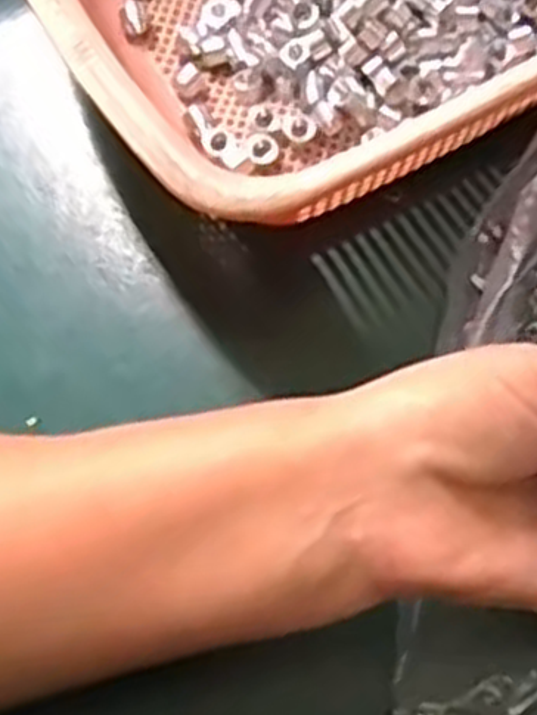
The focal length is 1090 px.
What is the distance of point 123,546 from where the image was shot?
0.318 meters

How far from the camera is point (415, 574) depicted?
0.309 metres

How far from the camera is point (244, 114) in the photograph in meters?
0.427

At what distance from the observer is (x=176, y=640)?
13.05 inches

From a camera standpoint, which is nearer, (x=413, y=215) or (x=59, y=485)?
(x=59, y=485)

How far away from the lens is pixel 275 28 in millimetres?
428

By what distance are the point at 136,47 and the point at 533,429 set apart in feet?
0.790

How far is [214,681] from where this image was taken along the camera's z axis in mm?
378

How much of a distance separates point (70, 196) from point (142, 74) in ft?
0.193

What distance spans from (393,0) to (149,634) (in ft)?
0.810

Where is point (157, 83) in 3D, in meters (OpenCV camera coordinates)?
(-0.045, -0.112, 0.440)

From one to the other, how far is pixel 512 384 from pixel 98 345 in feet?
0.578

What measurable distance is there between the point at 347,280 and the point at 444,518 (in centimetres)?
14.3

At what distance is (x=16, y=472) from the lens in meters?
0.336

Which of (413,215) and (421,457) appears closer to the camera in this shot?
(421,457)

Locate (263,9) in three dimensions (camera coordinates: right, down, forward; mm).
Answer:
(-2, -140, 429)

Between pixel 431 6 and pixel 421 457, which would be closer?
pixel 421 457

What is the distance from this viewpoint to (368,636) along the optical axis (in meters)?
0.377

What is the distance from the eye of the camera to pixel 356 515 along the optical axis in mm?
311

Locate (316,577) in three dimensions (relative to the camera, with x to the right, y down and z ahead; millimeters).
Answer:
(14, 61, 313)

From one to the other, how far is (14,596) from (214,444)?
0.069 m
